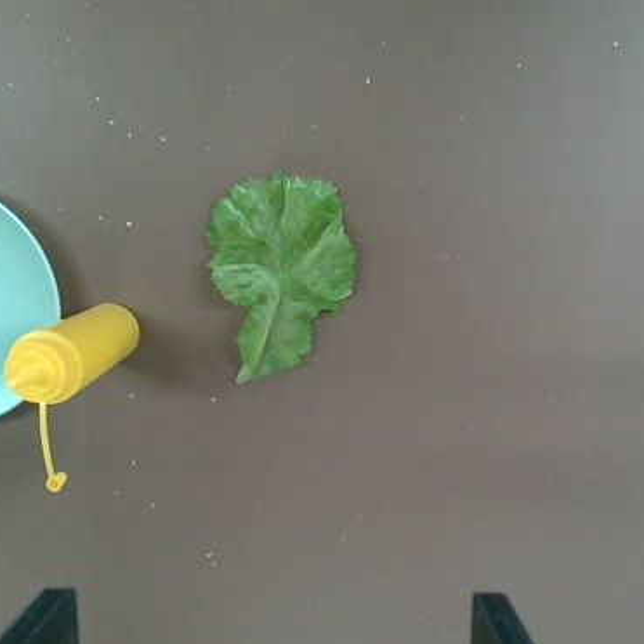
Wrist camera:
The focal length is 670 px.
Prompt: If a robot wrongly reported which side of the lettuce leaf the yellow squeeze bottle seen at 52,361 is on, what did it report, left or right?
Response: right

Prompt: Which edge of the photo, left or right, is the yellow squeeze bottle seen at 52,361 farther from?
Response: right

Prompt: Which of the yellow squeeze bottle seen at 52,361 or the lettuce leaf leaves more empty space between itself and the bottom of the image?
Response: the lettuce leaf

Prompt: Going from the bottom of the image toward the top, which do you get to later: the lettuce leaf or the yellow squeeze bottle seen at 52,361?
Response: the lettuce leaf

